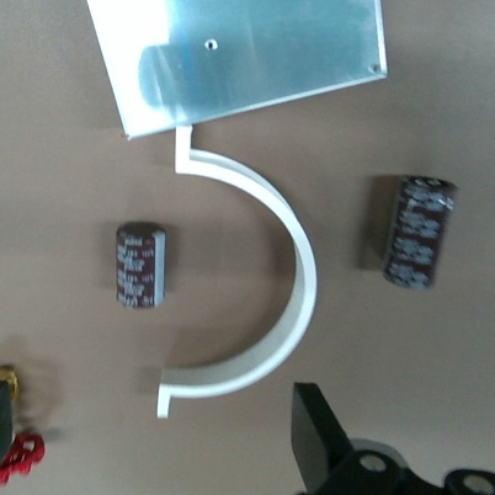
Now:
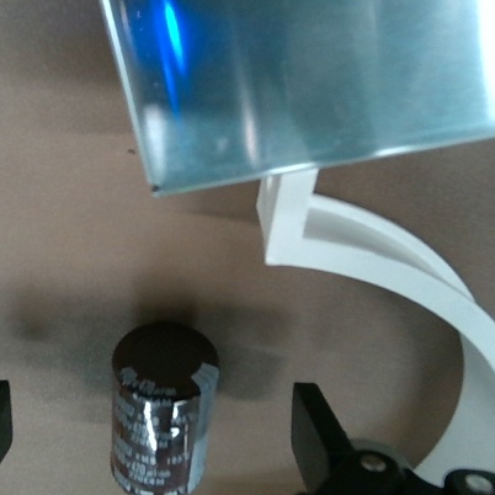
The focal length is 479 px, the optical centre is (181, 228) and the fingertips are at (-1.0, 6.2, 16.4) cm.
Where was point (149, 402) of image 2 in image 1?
[132, 243]
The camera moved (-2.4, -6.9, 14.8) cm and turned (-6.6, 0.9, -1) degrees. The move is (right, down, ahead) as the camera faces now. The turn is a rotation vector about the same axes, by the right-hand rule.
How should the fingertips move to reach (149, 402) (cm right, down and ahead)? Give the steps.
Match in image 1: (132, 243)
Lens distortion: small
With the camera's turn undone = (132, 243) rotated by (6.6, -0.9, 1) degrees = (124, 187)
Shift in y = 187 - 402 = -215 px
Pixels from centre = 187 - 228 = -41 px
Depth = (focal length · move down - pixels from centre · move ahead) / shift = (479 · (-6.9) - (-41) · 14.8) / (-215) = (-3305.1 - (-606.8)) / (-215) = -2698.3 / (-215) = 12.6 cm
Right of the camera = (x - centre x) · depth / focal length = (149 - 181) · 12.6 / 479 = -0.8 cm
Down from the camera = (y - centre y) · depth / focal length = (402 - 228) · 12.6 / 479 = 4.6 cm
Offset = (right, down, depth) - fingertips = (-0.8, 4.6, 12.6) - (-1.0, 6.2, 16.4) = (0.2, -1.6, -3.8) cm
Is that point where the fingertips would close? no
